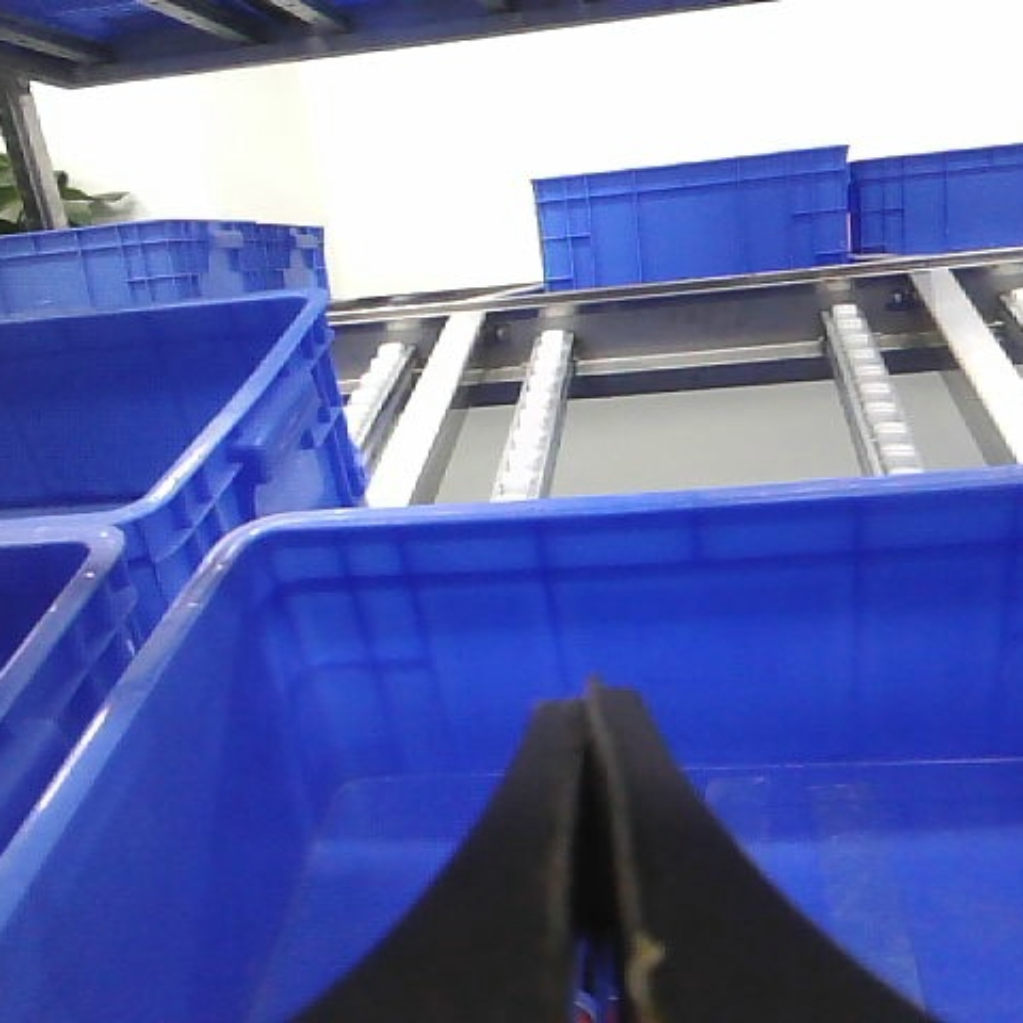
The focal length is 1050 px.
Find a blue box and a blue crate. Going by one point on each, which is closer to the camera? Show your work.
Blue box: at (996, 197), depth ≈ 174.2 cm
Blue crate: at (747, 214), depth ≈ 145.9 cm
Depths: 145.9 < 174.2
Closer: blue crate
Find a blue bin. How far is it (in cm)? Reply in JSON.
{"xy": [11, 616], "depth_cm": 52.0}
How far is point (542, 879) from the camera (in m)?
0.08
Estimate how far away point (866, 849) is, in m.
0.49
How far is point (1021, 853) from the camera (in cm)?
47.4
